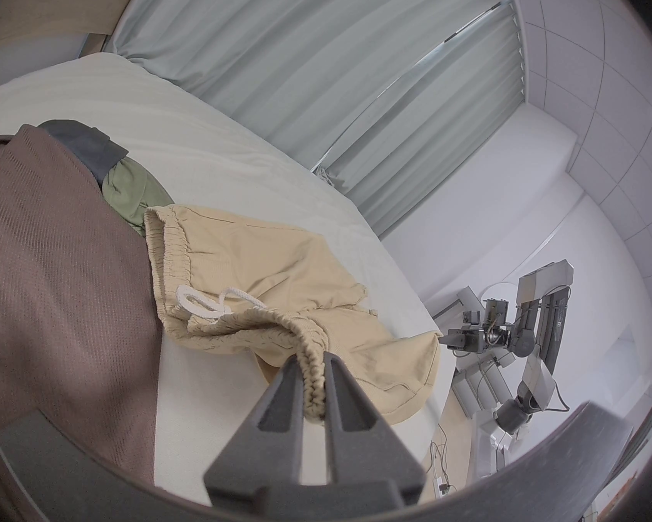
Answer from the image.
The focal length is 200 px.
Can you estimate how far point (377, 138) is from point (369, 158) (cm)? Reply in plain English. In the real scene, point (369, 158) and point (377, 138) are separated by 17.1 centimeters, point to point.
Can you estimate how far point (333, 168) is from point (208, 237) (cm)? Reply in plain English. In the real scene, point (208, 237) and point (333, 168) are separated by 140.8 centimeters, point to point.
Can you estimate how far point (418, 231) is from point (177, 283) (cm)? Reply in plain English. In the real scene, point (177, 283) and point (418, 231) are separated by 234.9 centimeters, point to point.
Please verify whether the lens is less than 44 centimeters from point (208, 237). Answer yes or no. yes
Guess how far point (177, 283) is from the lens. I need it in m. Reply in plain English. The depth of point (177, 283) is 0.163 meters.
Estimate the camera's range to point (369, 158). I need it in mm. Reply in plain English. In camera coordinates, point (369, 158) has a depth of 1433 millimeters.
